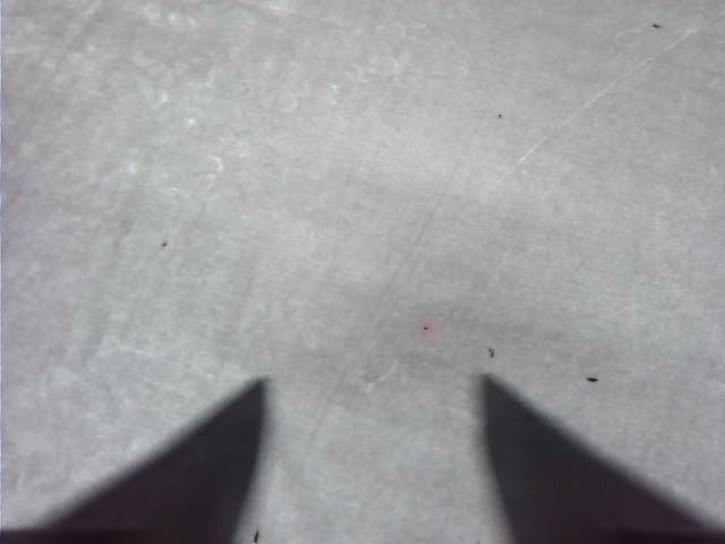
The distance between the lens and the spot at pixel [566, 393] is 268mm.
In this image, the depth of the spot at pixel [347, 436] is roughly 262mm.
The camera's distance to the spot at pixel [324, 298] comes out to 287mm.
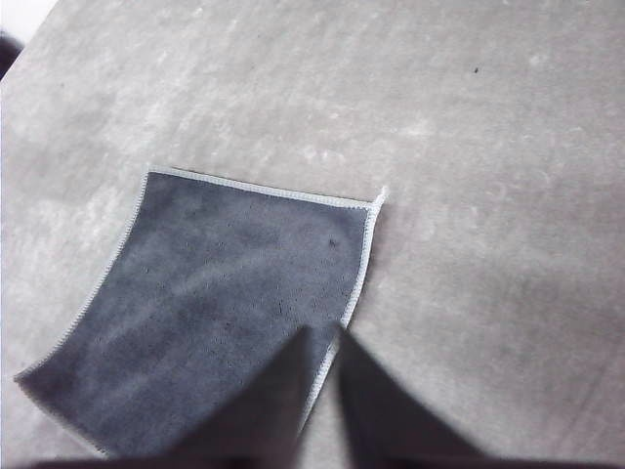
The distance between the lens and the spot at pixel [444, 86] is 325mm.
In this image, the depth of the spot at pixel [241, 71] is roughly 451mm.
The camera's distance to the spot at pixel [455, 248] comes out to 270mm.
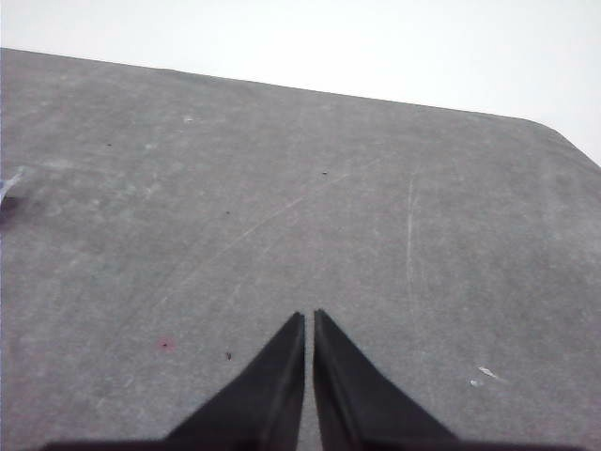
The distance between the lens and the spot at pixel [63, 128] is 461mm.
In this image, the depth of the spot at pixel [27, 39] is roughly 657mm.
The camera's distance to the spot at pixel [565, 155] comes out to 593mm.
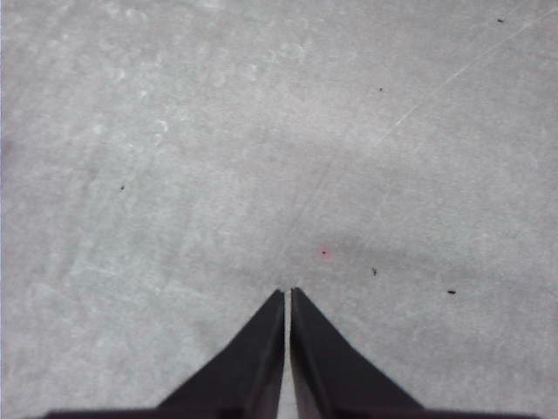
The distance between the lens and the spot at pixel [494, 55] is 336mm.
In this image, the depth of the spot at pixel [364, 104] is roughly 321mm.
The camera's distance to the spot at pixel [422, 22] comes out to 348mm.
